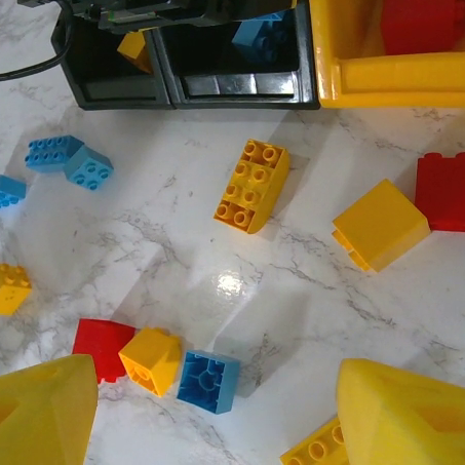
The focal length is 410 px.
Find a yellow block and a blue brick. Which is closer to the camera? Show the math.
Yellow block: pixel (380, 225), depth ≈ 21.6 cm
Blue brick: pixel (208, 380), depth ≈ 26.7 cm
Comparison: 21.6 < 26.7
Closer to the camera: yellow block
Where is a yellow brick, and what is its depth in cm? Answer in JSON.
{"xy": [132, 46], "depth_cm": 36.3}
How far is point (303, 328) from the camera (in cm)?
25.4
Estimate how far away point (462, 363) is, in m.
0.207
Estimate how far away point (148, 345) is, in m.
0.286
